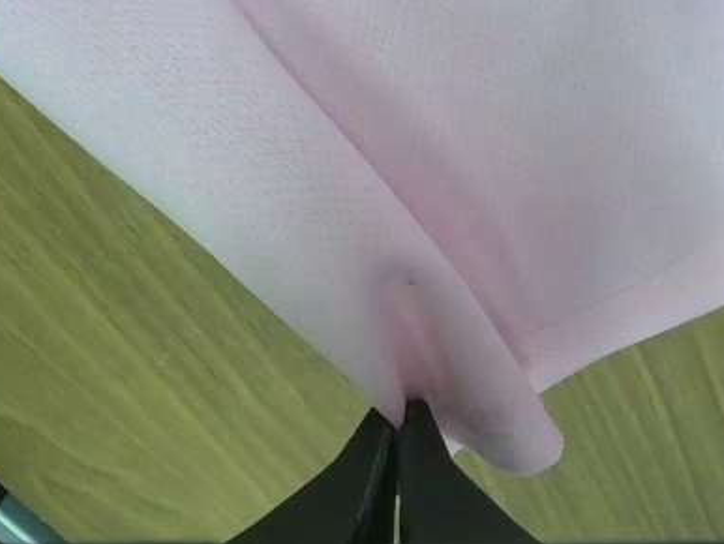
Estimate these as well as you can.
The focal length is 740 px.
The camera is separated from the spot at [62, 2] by 14 cm.
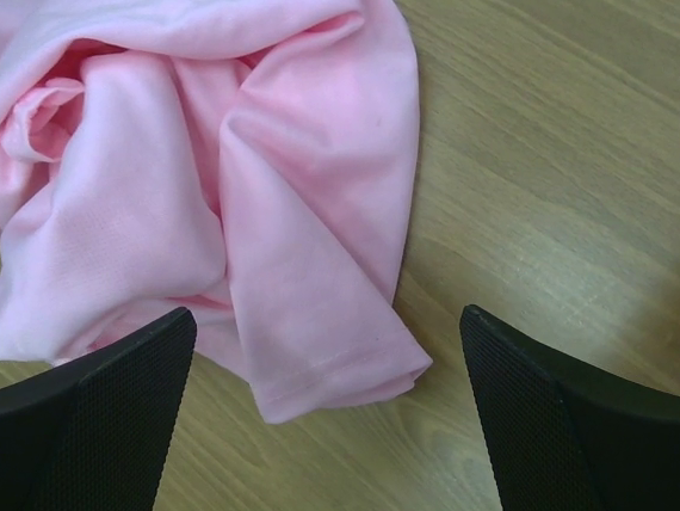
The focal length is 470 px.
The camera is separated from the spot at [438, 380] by 24 cm.
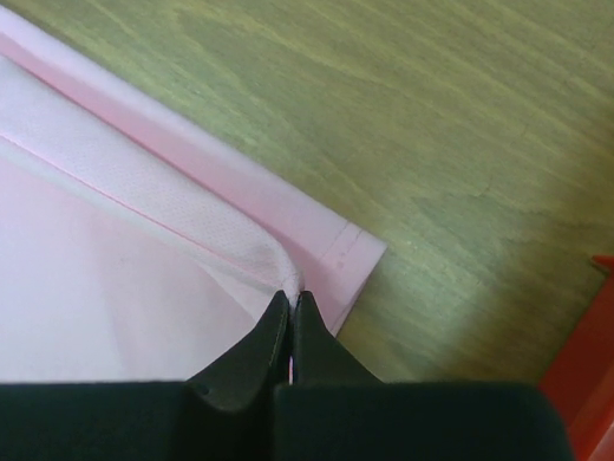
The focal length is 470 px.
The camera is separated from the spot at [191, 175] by 20 cm.
